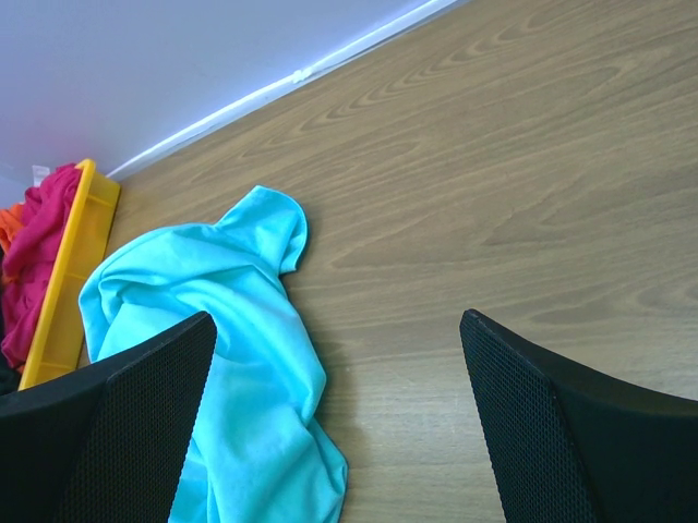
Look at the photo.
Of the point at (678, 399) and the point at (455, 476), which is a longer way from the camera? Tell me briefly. The point at (455, 476) is more distant.
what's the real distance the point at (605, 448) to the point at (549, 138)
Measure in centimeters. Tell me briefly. Looks like 28 centimeters.
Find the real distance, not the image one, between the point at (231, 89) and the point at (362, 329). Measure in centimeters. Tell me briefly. Roughly 39 centimeters.
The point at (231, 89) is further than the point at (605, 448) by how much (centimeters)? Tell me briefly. I'd say 49 centimeters.
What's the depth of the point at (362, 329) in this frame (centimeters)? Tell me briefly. Roughly 34 centimeters.
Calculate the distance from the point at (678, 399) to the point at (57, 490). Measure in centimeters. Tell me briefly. I'd say 11 centimeters.
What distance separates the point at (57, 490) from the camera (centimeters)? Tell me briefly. Close to 7 centimeters.
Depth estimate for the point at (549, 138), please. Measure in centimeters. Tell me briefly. Approximately 30 centimeters.
